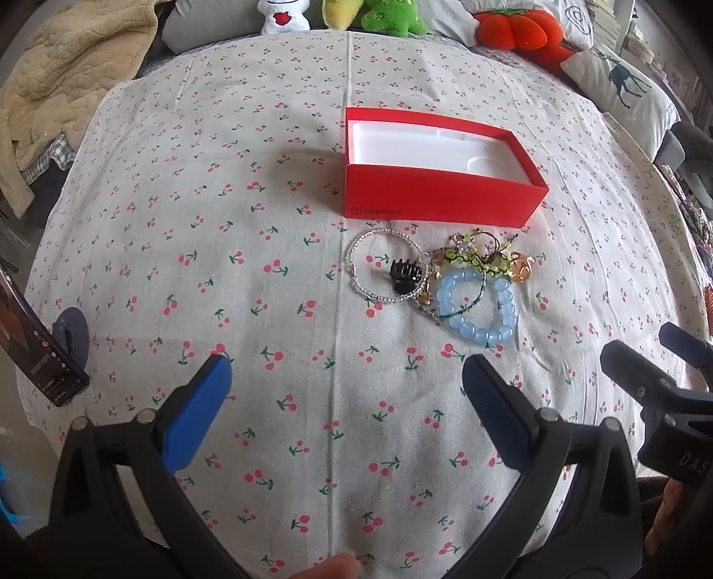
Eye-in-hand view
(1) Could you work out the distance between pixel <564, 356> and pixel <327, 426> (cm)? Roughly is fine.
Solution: Estimated: 19 cm.
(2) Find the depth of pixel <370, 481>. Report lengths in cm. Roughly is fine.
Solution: About 13 cm.
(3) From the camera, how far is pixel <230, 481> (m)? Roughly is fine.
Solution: The camera is 0.13 m from pixel <230, 481>.
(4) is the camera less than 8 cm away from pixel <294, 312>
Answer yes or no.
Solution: no
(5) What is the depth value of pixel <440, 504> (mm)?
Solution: Pixel <440, 504> sits about 121 mm away.
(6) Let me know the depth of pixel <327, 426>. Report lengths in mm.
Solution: About 150 mm.
